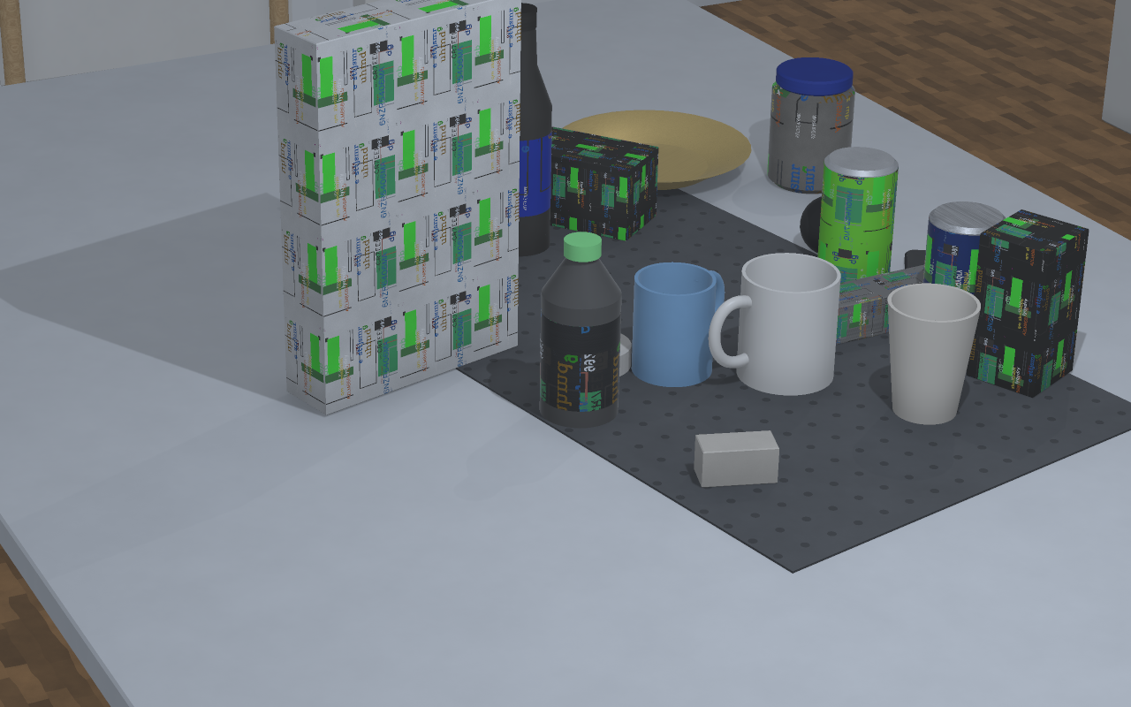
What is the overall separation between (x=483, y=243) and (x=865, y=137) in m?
0.68

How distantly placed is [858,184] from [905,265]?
0.448 ft

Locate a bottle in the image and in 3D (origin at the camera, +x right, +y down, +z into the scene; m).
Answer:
[580, 338], at (0.012, -0.012, 1.988)

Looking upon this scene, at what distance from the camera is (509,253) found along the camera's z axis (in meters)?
2.11

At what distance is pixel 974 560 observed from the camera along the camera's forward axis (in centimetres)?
185.0

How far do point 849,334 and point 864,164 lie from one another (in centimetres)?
15.9

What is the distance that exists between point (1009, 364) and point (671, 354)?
0.925 ft

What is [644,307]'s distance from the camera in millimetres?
2073

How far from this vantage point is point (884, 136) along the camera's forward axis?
2630 mm

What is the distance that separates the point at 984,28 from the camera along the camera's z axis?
5230 mm

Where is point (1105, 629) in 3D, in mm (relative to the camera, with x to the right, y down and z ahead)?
(381, 195, 1768)

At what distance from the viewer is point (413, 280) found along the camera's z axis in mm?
2049

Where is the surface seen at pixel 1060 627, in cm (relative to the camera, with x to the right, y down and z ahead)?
(35.0, 19.4, 176.9)

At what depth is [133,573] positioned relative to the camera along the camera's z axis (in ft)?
5.95

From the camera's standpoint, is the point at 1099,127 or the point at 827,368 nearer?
the point at 827,368

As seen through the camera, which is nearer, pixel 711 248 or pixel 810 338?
pixel 810 338

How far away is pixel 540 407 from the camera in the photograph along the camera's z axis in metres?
2.04

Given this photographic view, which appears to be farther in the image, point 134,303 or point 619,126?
point 619,126
